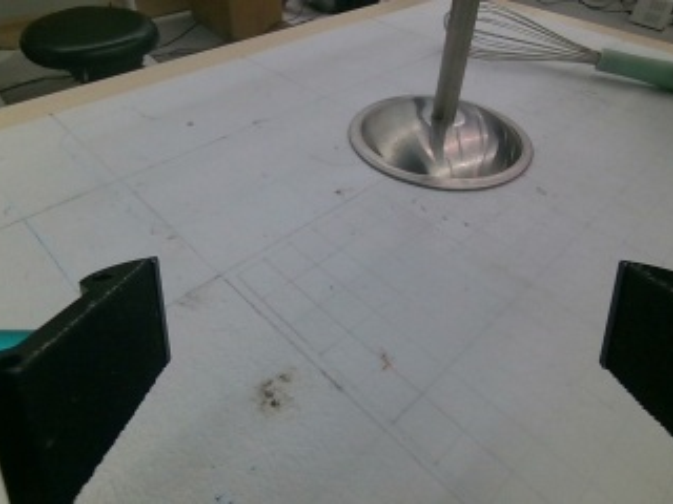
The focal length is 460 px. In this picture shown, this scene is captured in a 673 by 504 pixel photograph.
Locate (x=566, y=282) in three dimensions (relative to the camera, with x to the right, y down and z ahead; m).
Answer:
(0.134, 0.018, 0.265)

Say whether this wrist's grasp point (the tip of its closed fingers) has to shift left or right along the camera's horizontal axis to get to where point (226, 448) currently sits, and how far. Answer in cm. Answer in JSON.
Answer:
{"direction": "left", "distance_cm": 5.6}

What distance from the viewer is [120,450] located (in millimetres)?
188

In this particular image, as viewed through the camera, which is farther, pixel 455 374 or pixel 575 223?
pixel 575 223

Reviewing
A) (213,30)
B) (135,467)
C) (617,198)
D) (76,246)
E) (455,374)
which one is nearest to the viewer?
(135,467)

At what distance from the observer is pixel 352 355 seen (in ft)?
0.737

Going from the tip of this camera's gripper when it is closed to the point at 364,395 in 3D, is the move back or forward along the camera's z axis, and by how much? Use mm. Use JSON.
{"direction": "forward", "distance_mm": 96}

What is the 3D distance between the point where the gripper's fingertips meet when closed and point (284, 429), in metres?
0.113

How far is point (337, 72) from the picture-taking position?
1.528 ft

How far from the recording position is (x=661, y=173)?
0.351 m

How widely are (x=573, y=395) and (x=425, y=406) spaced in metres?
0.071

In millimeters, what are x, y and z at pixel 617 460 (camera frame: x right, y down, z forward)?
(119, 89, 191)

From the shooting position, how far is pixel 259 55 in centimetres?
49.3

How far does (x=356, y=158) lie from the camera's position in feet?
1.153

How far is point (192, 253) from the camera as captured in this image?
0.272m

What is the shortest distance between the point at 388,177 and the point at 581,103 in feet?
0.781

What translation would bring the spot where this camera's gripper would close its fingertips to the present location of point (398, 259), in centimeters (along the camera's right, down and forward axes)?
(2.7, -0.3, 16.0)

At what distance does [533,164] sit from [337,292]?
0.203m

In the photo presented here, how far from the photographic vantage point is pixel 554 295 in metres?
0.257

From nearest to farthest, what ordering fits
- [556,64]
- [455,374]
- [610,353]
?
[610,353]
[455,374]
[556,64]

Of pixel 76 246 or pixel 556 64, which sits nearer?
pixel 76 246

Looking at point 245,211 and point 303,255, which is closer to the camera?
point 303,255

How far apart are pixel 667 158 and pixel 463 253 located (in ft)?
0.741

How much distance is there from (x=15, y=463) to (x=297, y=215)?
0.252 metres

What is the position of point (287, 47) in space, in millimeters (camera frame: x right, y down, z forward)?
(-56, -230, 511)

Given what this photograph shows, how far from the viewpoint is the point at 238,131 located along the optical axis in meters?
0.375

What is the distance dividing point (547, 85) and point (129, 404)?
50.1 cm
